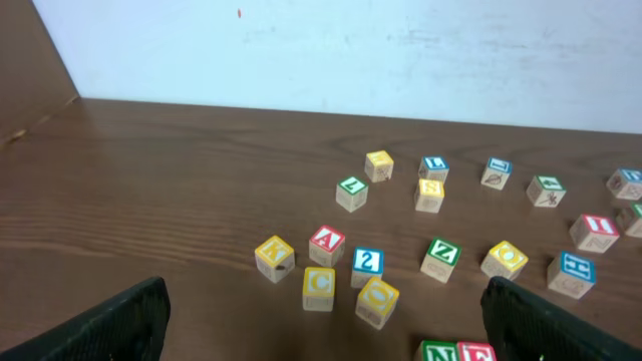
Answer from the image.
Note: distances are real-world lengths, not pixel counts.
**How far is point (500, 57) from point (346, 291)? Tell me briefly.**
Around 453 mm, point to point.

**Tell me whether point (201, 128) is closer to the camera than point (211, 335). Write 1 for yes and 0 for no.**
0

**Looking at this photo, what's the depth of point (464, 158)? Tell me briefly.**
Close to 516 mm.

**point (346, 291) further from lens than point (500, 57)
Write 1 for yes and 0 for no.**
0

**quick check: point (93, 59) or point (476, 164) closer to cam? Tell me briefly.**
point (476, 164)

